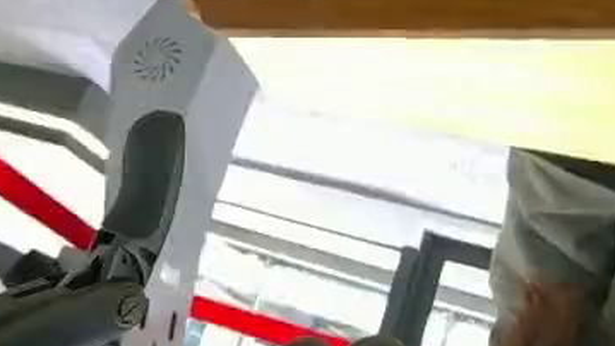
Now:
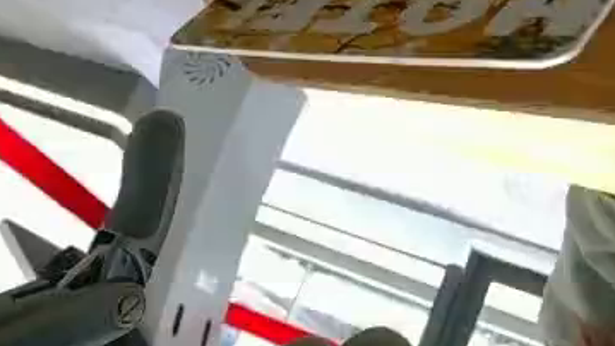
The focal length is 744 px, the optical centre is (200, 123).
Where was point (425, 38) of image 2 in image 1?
out of view
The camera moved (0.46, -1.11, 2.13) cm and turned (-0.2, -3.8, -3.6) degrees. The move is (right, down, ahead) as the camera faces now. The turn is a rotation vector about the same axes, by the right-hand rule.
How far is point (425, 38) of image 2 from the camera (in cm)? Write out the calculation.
In image 1: out of view, so can't triangulate
Depth by eye ≈ 7.7 cm
